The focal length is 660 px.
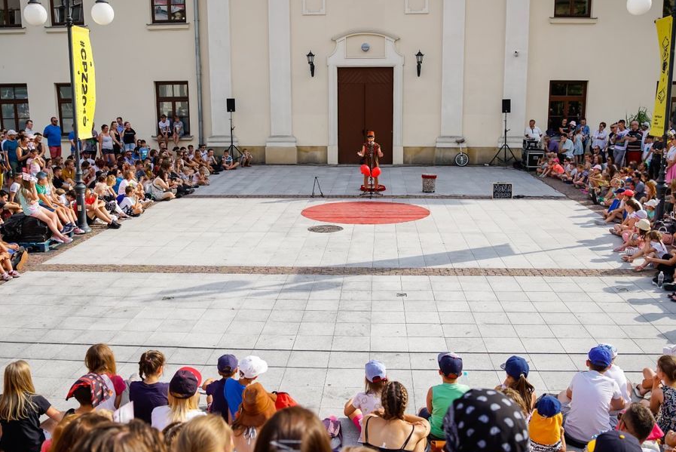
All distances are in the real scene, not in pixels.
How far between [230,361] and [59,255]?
808cm

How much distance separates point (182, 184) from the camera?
61.0ft

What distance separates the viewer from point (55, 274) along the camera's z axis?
11.4 metres

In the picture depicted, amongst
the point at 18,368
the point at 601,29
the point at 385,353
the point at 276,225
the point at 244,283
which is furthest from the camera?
the point at 601,29

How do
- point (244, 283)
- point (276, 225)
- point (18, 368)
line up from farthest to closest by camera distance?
1. point (276, 225)
2. point (244, 283)
3. point (18, 368)

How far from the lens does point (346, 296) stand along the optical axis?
10.0 m

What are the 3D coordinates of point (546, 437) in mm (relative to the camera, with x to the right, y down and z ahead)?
(1603, 1621, 5046)

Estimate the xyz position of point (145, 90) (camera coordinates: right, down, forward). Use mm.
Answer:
(-7231, -5085, 24543)

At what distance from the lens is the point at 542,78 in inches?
931

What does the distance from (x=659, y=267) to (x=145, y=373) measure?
858cm

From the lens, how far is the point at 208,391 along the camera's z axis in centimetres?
593

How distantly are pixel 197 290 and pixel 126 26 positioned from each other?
1699cm

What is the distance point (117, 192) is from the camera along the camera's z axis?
1603 centimetres

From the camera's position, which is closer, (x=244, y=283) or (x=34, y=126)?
(x=244, y=283)

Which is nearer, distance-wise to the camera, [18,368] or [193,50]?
[18,368]

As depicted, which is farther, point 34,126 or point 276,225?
point 34,126

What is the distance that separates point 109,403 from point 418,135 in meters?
19.8

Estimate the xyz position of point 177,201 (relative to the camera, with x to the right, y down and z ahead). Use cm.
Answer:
(-429, -65, 1753)

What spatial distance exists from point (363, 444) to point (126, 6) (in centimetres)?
2286

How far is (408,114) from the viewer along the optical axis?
79.2 ft

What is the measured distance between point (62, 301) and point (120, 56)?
16.7 m

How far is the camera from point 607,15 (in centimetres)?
2302

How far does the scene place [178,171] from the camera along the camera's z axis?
19.4m
